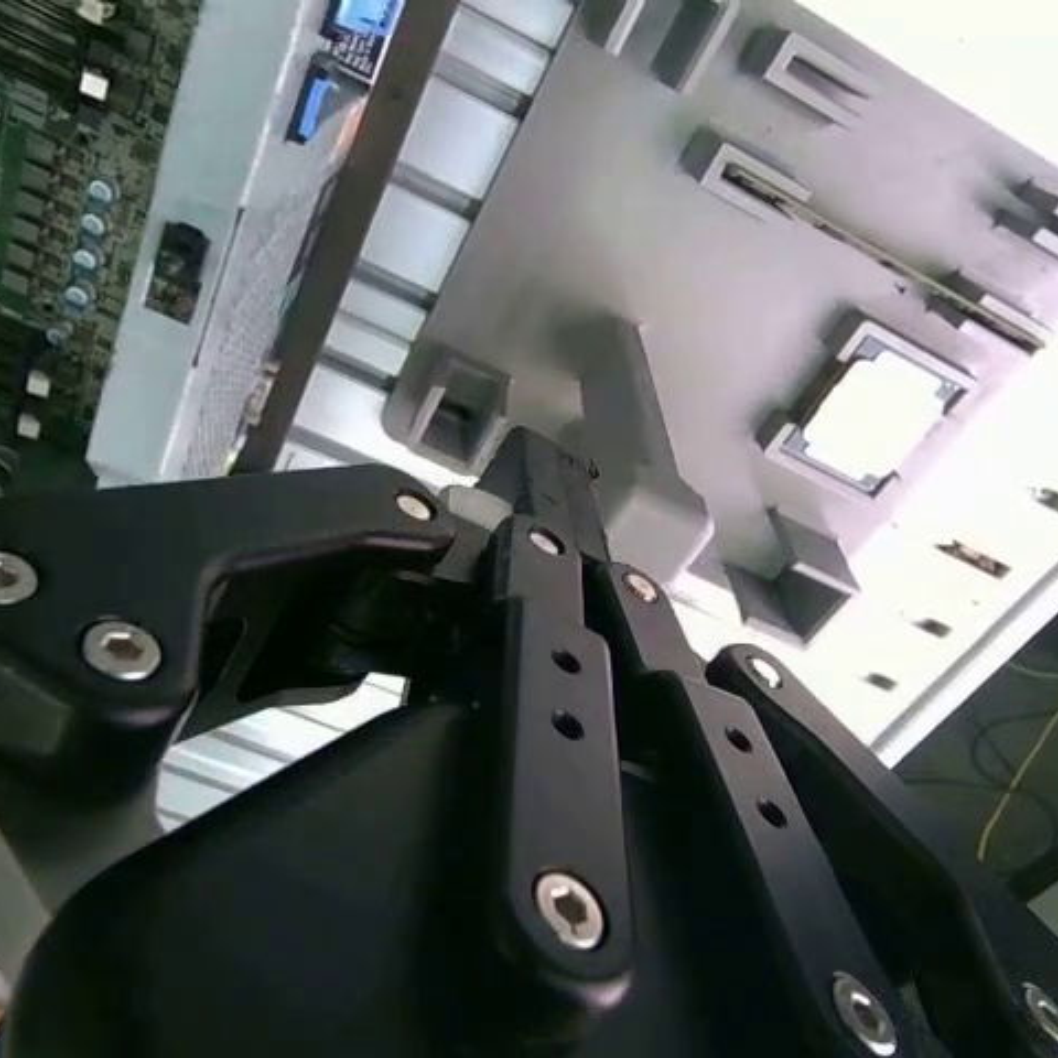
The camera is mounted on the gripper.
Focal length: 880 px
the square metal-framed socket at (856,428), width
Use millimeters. 65 millimeters
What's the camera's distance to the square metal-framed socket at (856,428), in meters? 0.345 meters
